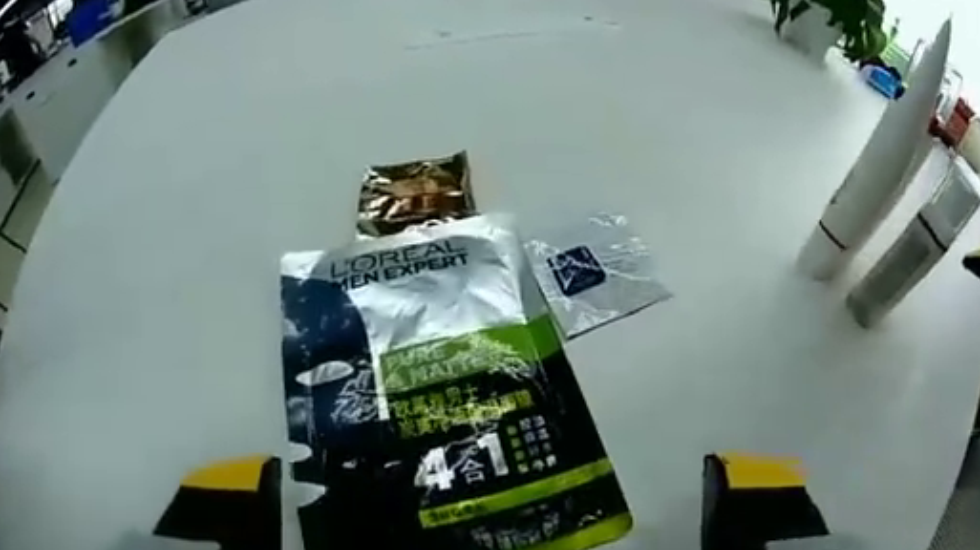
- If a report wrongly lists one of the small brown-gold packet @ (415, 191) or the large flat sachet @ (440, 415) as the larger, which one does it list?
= the small brown-gold packet
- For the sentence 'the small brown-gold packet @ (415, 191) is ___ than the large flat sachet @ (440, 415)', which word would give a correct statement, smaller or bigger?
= smaller
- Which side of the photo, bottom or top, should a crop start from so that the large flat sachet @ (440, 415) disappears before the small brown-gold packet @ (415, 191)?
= bottom
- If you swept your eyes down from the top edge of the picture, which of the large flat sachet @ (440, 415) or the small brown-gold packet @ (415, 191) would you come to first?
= the small brown-gold packet
